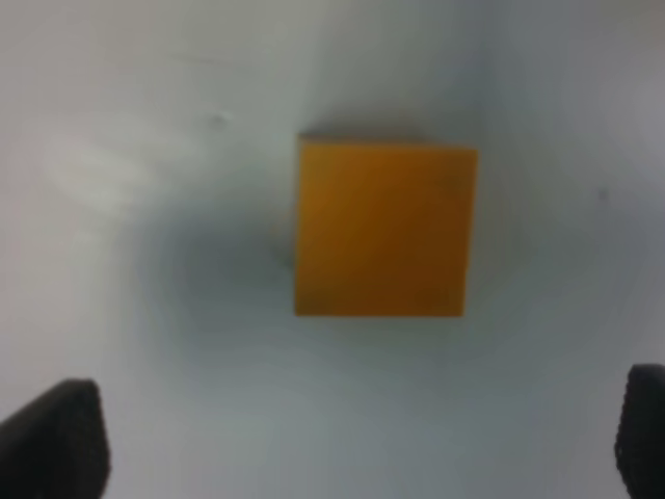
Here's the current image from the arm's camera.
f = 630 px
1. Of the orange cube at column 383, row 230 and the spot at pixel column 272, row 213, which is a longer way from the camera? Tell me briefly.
It would be the spot at pixel column 272, row 213.
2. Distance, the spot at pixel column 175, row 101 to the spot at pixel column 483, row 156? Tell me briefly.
~0.088 m
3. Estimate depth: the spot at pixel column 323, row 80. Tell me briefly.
0.175 m or so.
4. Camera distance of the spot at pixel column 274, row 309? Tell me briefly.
The depth is 0.185 m.
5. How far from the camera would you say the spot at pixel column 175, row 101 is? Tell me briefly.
0.172 m or so.
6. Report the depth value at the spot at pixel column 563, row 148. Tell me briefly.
I'd say 0.186 m.
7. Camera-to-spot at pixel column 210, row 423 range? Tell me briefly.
0.189 m.
